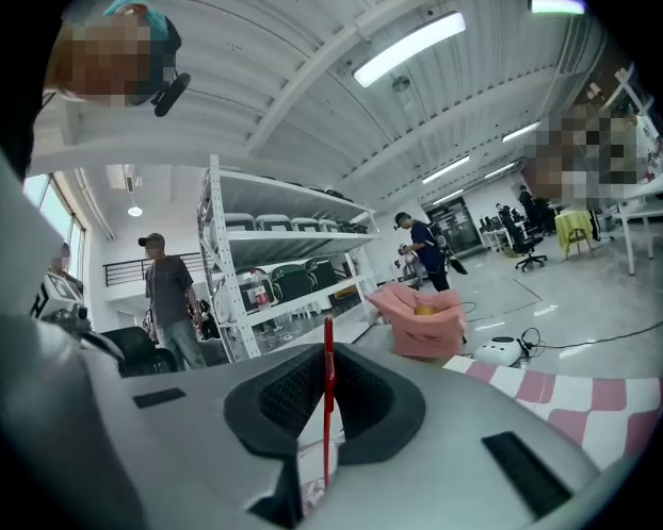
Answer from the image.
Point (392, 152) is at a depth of 2.39 metres.
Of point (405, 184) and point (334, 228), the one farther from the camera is point (405, 184).
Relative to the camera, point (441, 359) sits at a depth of 1.24 metres.
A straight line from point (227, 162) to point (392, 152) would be 2.58 metres long.
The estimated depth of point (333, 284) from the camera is 1.35 metres.
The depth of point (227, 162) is 1.50 metres.
